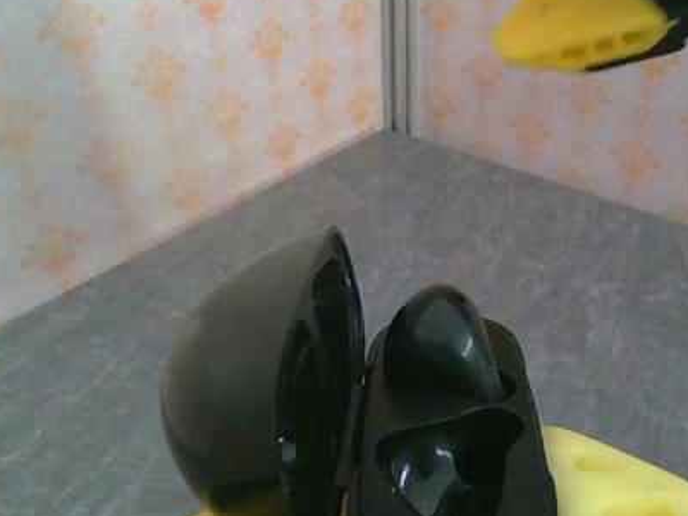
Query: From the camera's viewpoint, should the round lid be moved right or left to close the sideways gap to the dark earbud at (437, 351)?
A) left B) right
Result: B) right
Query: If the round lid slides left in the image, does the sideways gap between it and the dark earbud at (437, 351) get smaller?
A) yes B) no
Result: B) no
